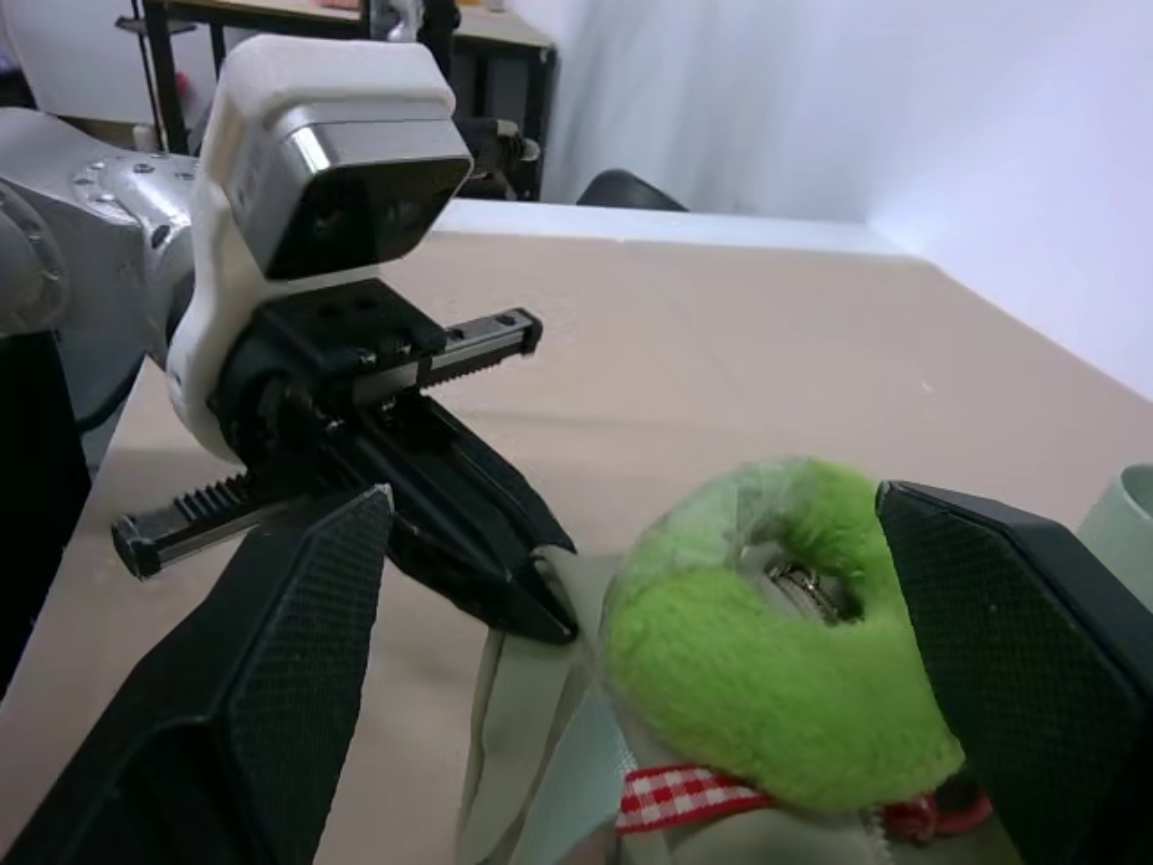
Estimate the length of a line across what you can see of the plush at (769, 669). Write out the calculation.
True size: about 5.3 cm
Edge pixels: (709, 484), (815, 810)
Apparent size = sqrt((815 - 709)^2 + (810 - 484)^2) = 343 px
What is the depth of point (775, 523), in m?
0.13
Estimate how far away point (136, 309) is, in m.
0.21
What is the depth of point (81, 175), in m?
0.21
